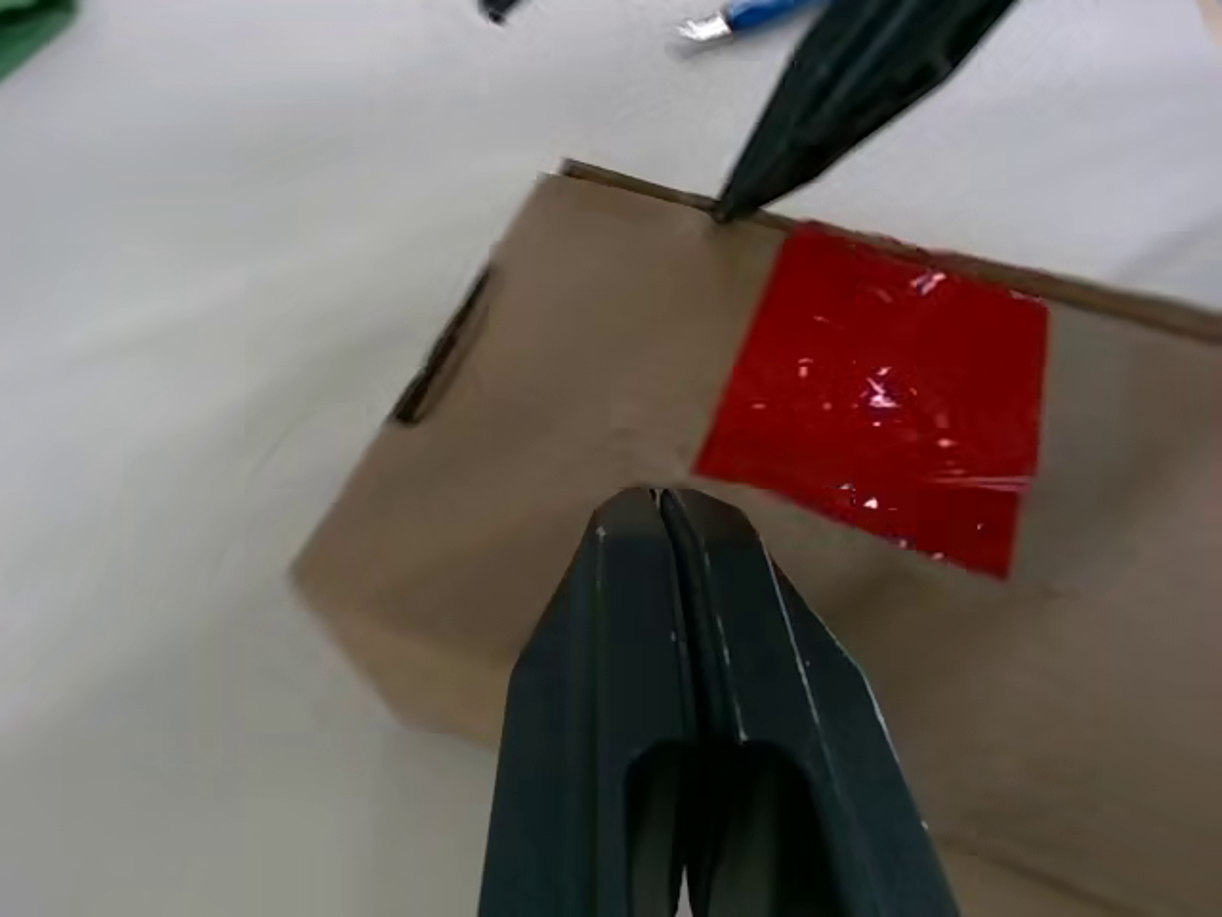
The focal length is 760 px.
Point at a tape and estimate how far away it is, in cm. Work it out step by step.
Position in the image: (879, 392)
Endpoints: (741, 347), (1038, 446)
Span in pixels = sqrt((1038 - 741)^2 + (446 - 347)^2) = 313 px
Actual span ≈ 4.4 cm
Distance from the camera = focal length * actual span / span in pixels = 760 * 4.4 / 313 = 10.7 cm
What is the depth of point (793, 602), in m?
0.07
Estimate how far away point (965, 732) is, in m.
0.08
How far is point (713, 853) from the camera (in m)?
0.06
